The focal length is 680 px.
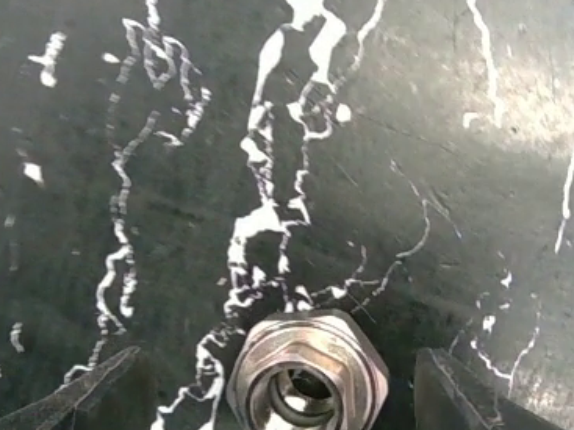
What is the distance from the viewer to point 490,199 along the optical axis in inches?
7.47

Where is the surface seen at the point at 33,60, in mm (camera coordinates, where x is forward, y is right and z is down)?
(214, -77, -46)

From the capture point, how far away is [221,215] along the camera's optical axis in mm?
205

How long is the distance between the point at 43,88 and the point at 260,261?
0.085m

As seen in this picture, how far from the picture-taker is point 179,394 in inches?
8.27

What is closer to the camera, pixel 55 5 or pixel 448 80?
pixel 448 80

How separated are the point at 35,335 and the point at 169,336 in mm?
46

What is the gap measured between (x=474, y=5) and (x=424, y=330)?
3.60 inches

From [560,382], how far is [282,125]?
109 mm

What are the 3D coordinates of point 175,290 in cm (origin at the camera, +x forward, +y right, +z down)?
(20.9, -3.4, 2.3)

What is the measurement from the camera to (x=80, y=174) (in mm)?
213

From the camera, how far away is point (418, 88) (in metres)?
0.193

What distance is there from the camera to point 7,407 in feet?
0.728

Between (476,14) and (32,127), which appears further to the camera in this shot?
(32,127)

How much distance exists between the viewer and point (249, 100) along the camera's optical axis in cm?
20.2

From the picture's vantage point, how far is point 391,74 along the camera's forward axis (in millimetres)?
194

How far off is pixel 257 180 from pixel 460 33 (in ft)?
0.230

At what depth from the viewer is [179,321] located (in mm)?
209

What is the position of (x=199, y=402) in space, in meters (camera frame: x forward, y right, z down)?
(0.209, -0.027, 0.059)

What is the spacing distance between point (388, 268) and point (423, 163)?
0.031 meters

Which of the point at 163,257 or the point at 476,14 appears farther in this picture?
the point at 163,257
